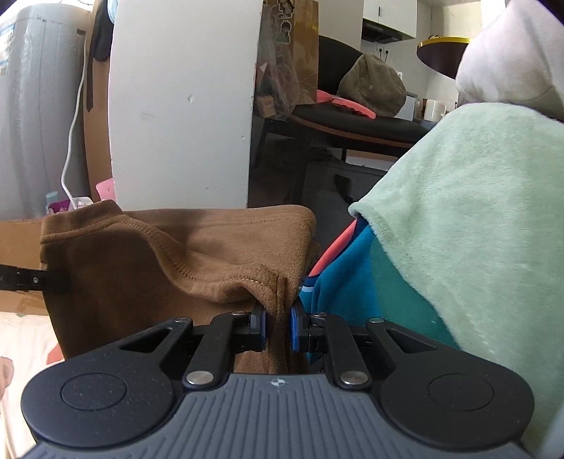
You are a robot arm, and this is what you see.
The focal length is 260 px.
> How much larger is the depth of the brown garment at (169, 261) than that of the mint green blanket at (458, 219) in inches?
Approx. 2.3 inches
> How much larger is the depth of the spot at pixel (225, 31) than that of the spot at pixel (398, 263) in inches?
Approx. 6.6 inches
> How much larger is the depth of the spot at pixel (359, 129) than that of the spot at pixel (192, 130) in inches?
Approx. 5.9 inches
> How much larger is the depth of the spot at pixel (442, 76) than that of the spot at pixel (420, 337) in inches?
Approx. 86.2 inches
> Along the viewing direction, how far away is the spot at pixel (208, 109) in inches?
Approx. 14.2 inches
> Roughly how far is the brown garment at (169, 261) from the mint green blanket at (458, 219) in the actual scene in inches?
Approx. 6.9 inches
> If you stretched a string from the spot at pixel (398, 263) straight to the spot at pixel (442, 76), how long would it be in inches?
Approx. 136.6 inches
